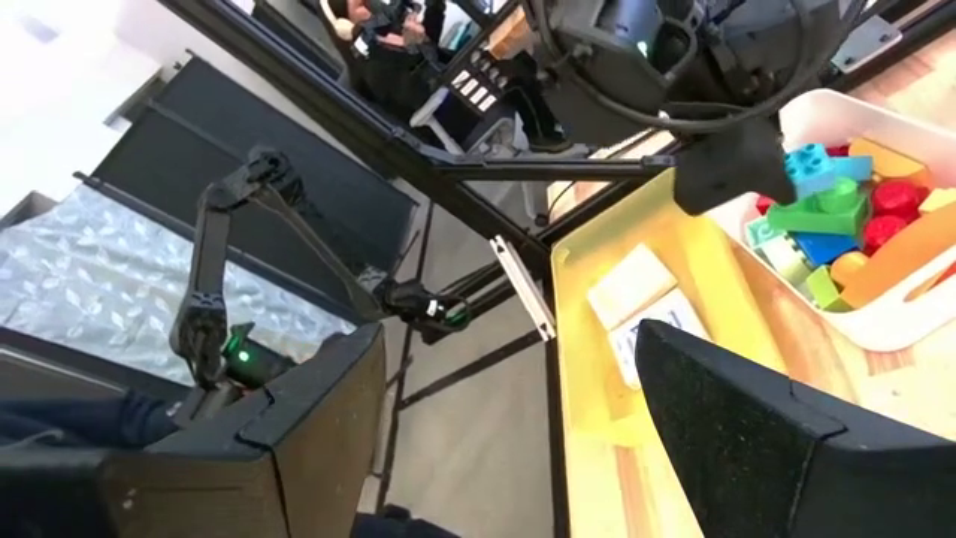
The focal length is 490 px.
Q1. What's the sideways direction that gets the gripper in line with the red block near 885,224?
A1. right

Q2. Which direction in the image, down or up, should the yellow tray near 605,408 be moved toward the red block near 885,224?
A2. up

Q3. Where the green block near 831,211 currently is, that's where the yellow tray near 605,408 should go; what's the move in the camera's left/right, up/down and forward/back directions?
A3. right: 14.7 cm, up: 18.9 cm, back: 11.8 cm

